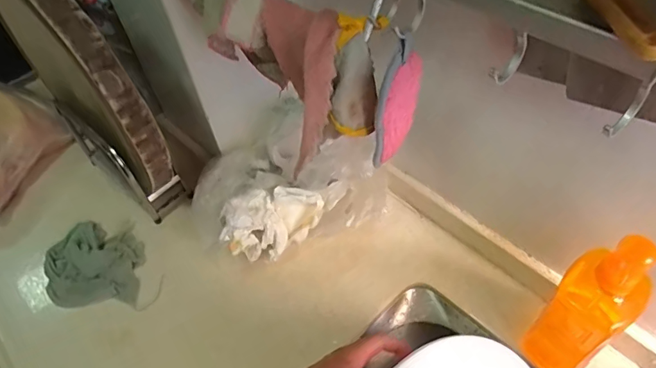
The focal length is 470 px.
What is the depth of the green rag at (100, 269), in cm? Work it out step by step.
Endpoints: (44, 260), (145, 260)
Physical size: about 16.0 cm
Size in the image = 145 - 44 = 101 px
Distance from the camera = focal length * physical size / size in the image = 470 * 16.0 / 101 = 74.5 cm
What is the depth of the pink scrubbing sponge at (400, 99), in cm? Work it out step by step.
Endpoints: (408, 32), (379, 167)
Physical size: about 12.7 cm
Size in the image = sqrt((408 - 379)^2 + (167 - 32)^2) = 138 px
Distance from the camera = focal length * physical size / size in the image = 470 * 12.7 / 138 = 43.3 cm
